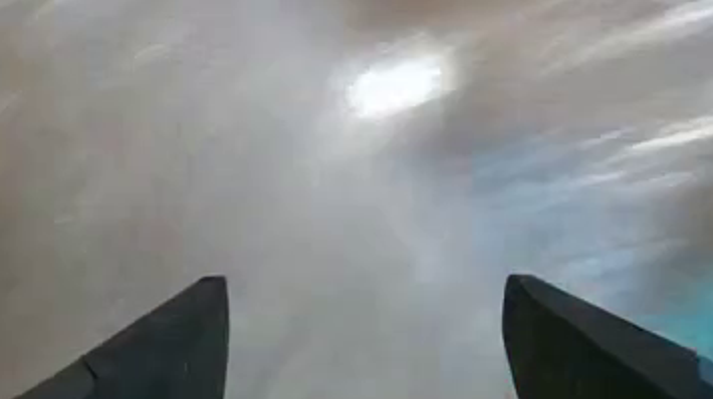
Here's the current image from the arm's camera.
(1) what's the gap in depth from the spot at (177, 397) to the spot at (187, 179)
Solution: 6.0 in.
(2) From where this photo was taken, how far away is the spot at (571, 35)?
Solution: 8.9 in.
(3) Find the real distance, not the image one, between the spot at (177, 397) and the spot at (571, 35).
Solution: 7.7 in.
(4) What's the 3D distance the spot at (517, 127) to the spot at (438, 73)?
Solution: 1.3 in.
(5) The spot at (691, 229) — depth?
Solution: 8.6 in.
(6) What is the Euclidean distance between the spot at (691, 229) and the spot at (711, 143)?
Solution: 1.2 in.
